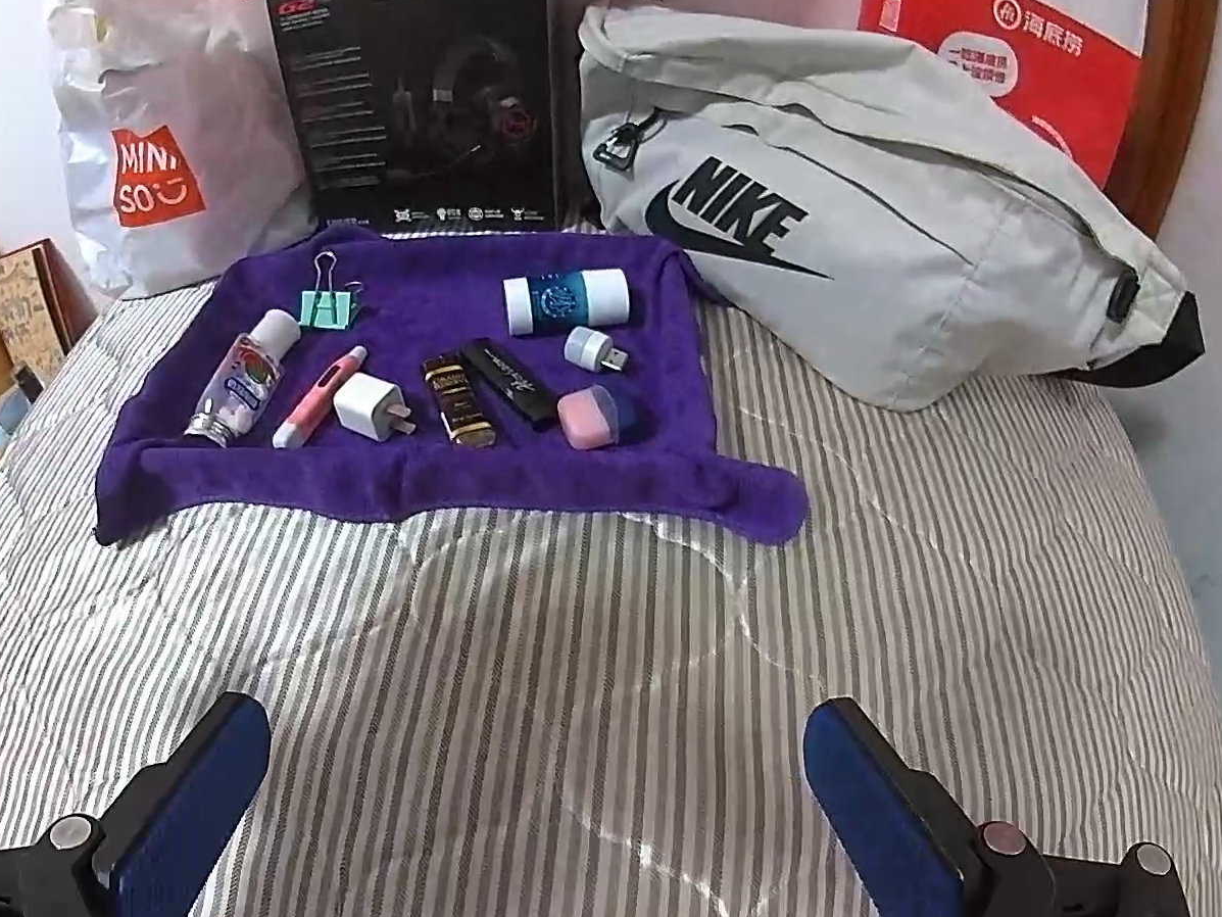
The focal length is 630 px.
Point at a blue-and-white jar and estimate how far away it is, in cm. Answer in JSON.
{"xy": [566, 300], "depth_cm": 36.3}
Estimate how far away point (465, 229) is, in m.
0.483
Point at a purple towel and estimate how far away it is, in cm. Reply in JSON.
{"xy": [422, 478], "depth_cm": 29.0}
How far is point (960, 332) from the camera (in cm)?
27.3
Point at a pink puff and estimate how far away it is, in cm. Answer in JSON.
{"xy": [591, 419], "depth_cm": 31.7}
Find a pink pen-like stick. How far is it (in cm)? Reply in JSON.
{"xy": [319, 398], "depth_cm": 34.5}
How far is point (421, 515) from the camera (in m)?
0.314
